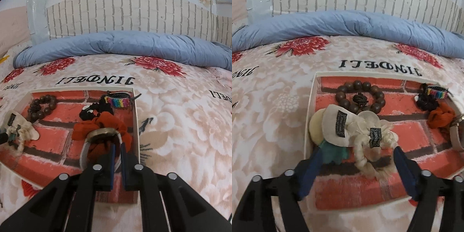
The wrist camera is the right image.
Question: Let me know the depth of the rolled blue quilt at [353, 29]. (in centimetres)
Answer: roughly 53.8 centimetres

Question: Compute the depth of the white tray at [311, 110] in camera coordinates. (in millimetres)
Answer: roughly 183 millimetres

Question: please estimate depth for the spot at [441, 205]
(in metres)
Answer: roughly 0.110 metres

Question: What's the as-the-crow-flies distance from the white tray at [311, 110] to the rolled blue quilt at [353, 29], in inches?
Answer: roughly 23.0 inches

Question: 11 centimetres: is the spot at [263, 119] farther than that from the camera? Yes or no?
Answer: yes

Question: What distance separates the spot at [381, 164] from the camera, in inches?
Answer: roughly 6.3 inches

